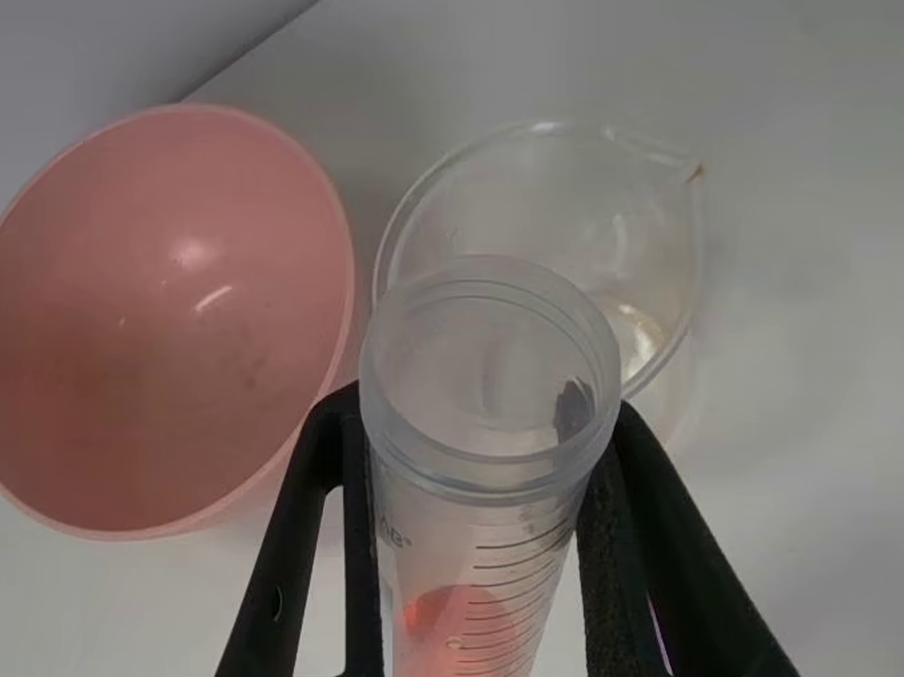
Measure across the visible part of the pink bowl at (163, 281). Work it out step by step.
Real span ≈ 14.9 cm
Opposite edges: (35, 516), (272, 127)
Span in pixels = √((272 − 35)² + (516 − 127)²) = 456 px
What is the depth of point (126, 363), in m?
0.348
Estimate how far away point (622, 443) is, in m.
0.112
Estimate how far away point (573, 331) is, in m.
0.112
